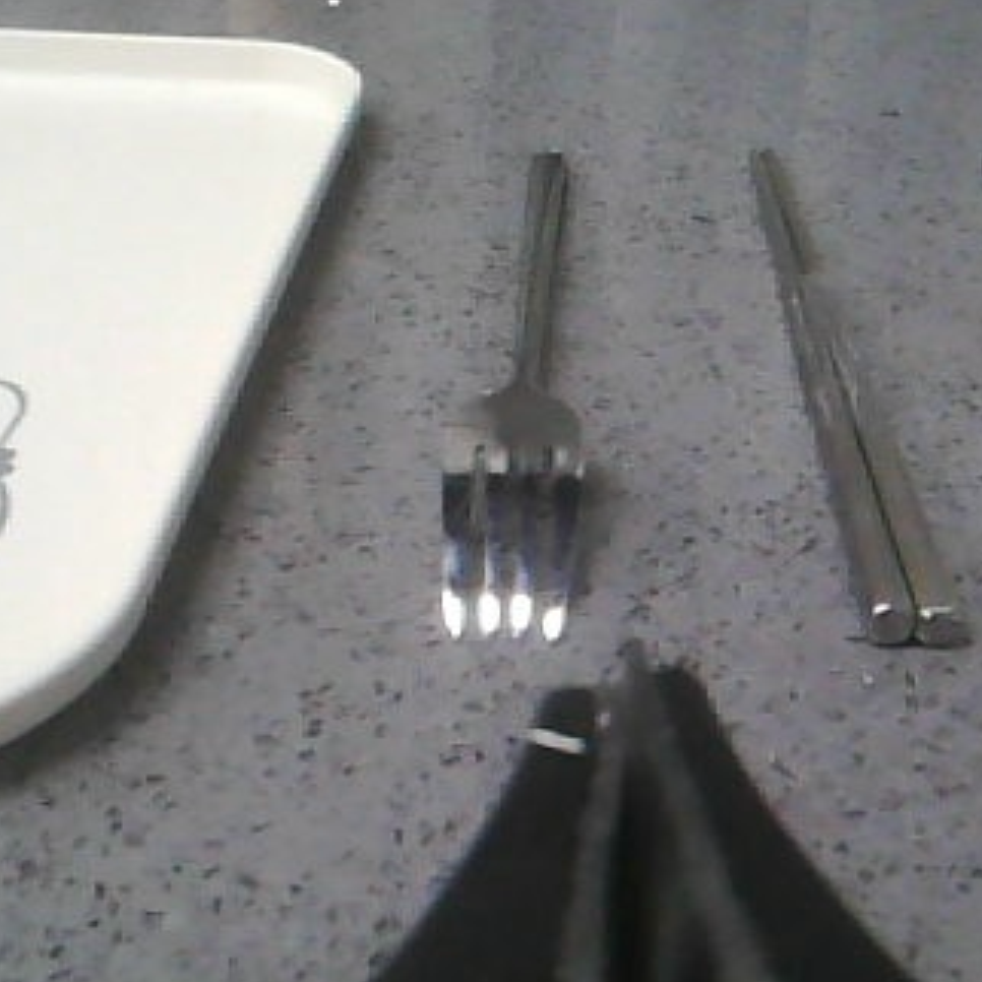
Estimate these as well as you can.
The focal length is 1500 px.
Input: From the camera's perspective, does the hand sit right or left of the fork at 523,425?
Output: right
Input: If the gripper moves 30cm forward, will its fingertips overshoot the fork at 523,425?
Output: yes
